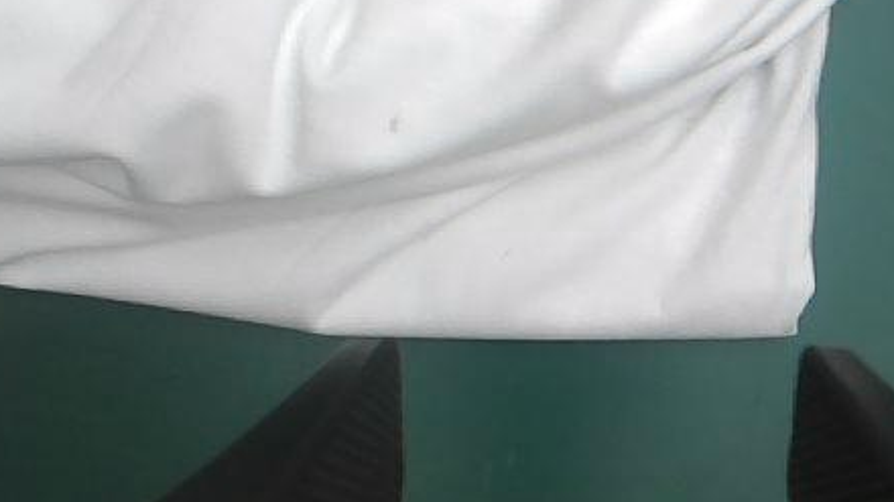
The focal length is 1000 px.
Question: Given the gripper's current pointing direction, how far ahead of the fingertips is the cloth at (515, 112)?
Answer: 16.0 centimetres

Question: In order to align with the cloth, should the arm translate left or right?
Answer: Left

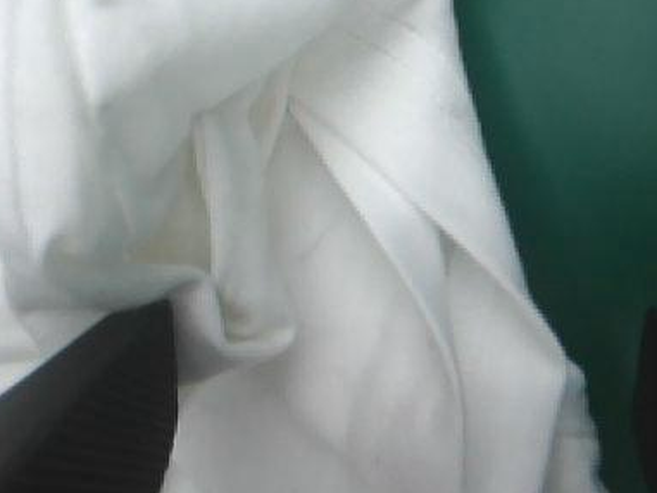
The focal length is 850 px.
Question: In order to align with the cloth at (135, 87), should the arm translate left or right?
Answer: Left

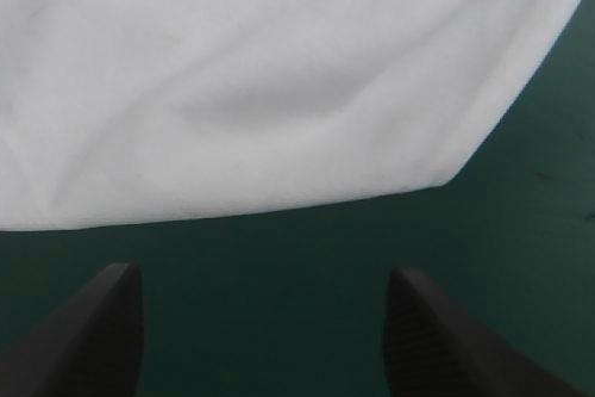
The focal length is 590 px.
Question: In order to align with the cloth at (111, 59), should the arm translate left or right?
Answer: Left

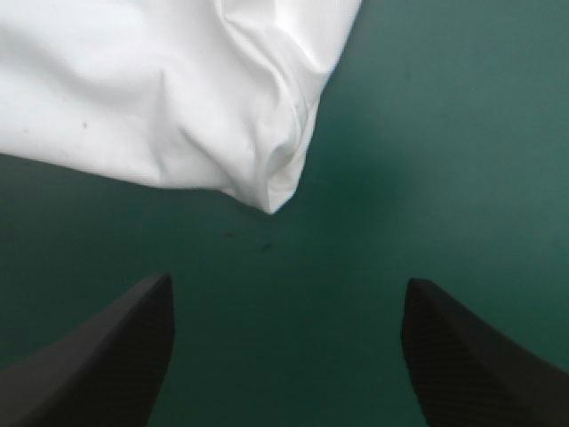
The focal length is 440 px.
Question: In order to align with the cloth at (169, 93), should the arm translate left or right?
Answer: Left

